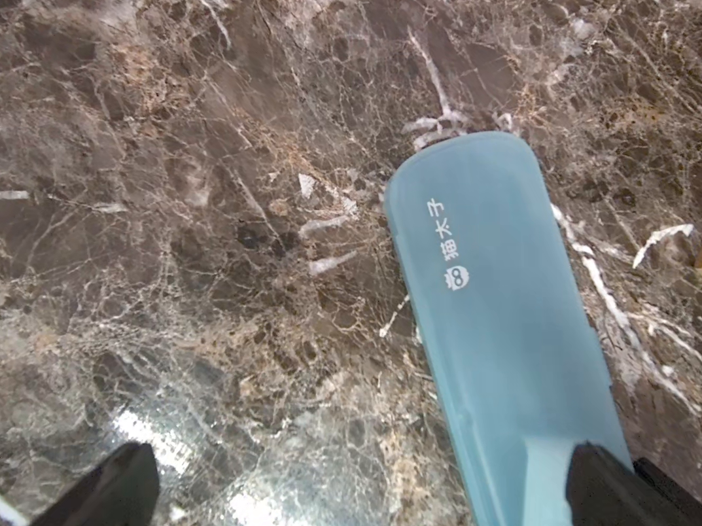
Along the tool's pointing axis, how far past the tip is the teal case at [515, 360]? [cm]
8.6 centimetres.

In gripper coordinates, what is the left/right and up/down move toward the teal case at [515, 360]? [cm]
Right by 6.9 centimetres, then down by 5.3 centimetres.

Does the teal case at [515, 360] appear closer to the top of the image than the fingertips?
Yes.

